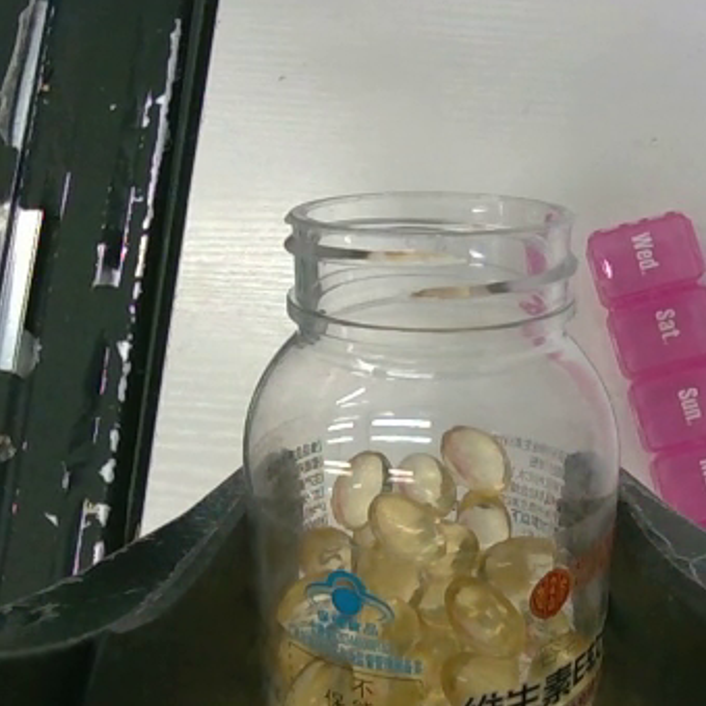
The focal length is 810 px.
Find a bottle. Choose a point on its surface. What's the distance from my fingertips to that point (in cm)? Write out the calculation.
Where the fingertips would meet: at (434, 464), depth ≈ 14.9 cm
Bottle: at (432, 447), depth ≈ 9.4 cm
Forward = object depth − fingertip depth = 9.4 − 14.9 = -5.5 cm
Right of the fingertips ≈ 0.1 cm
Down from the fingertips ≈ -0.8 cm
Straight-line distance = √(forward² + right² + down²) = √((-5.5)² + 0.1² + (-0.8)²) = 5.6 cm
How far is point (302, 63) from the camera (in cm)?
34.7
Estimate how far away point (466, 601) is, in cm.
9.3
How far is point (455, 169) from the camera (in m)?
0.33
